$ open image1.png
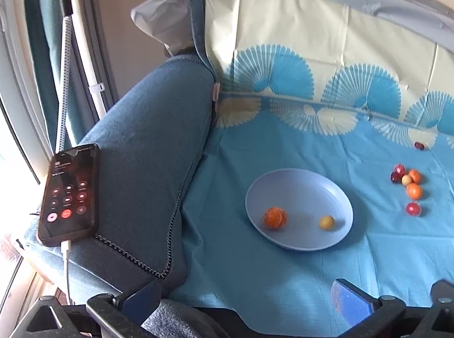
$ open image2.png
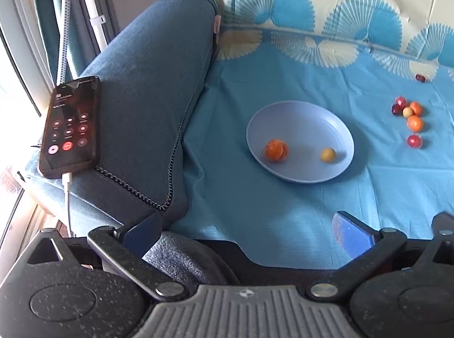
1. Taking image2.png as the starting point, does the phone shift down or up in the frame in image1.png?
down
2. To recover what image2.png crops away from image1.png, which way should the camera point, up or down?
up
